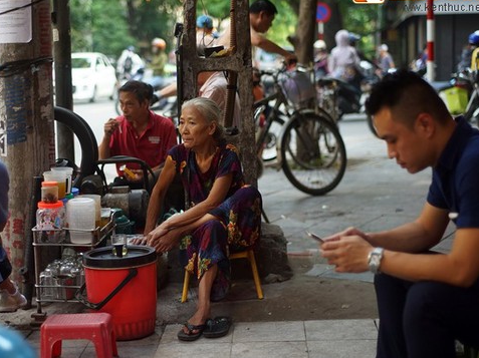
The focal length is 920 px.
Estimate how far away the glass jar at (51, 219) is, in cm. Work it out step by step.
Edge pixels: (50, 202), (50, 242)
Actual size ≈ 23.7 cm
Apparent size = 242 − 202 = 40 px
Depth = focal length × actual size ÷ apparent size = 920 × 23.7 ÷ 40 = 545.1 cm
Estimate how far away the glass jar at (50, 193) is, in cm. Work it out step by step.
Edge pixels: (50, 181), (50, 203)
Actual size ≈ 12.5 cm
Apparent size = 203 − 181 = 22 px
Depth = focal length × actual size ÷ apparent size = 920 × 12.5 ÷ 22 = 522.7 cm
